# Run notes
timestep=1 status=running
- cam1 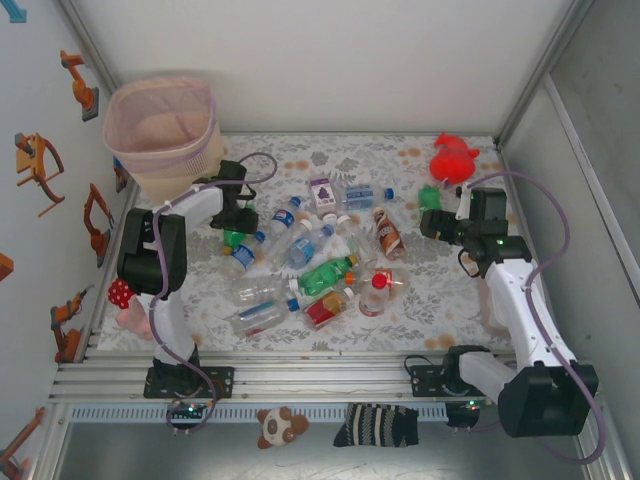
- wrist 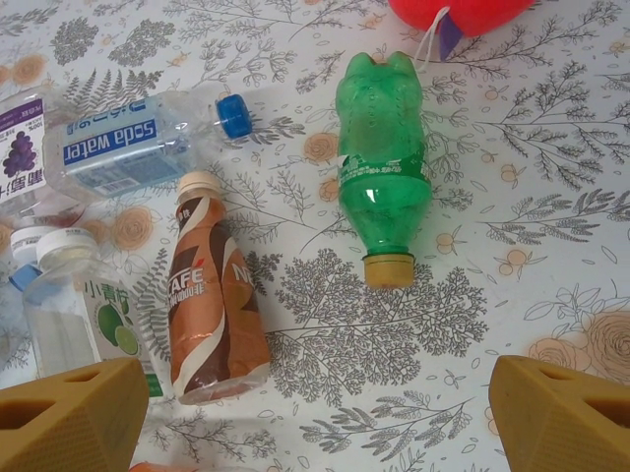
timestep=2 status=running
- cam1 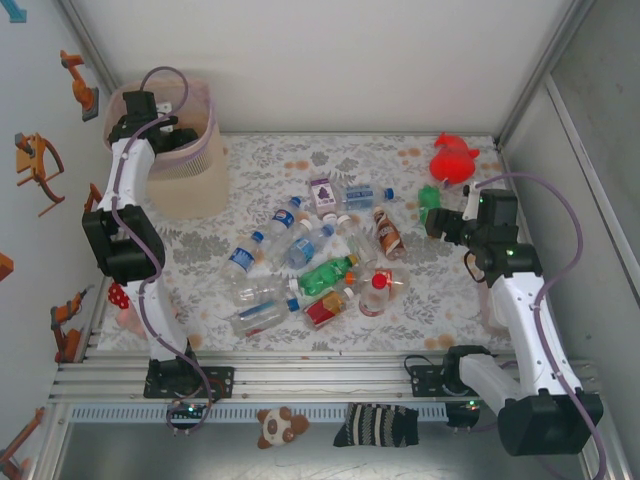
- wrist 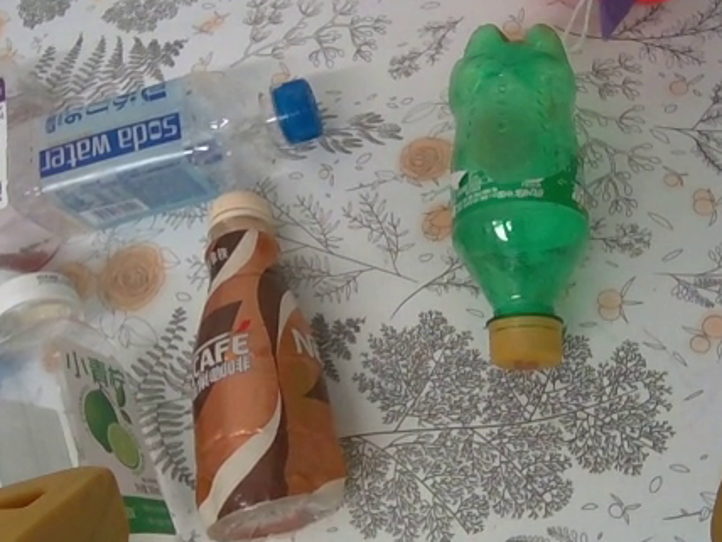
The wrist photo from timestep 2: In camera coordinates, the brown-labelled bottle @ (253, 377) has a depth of 11 inches.
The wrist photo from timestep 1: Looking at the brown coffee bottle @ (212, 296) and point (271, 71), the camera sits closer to the brown coffee bottle @ (212, 296).
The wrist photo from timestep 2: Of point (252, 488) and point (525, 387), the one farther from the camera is point (525, 387).
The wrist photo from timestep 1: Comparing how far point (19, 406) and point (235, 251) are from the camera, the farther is point (235, 251).
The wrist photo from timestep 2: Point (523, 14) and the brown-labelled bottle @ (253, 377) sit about 10 inches from each other.
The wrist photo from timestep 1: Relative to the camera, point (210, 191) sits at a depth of 12 inches.
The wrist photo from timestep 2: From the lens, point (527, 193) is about 11 inches away.
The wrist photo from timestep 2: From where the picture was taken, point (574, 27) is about 14 inches away.
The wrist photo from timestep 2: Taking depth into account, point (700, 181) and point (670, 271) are 2 inches apart.
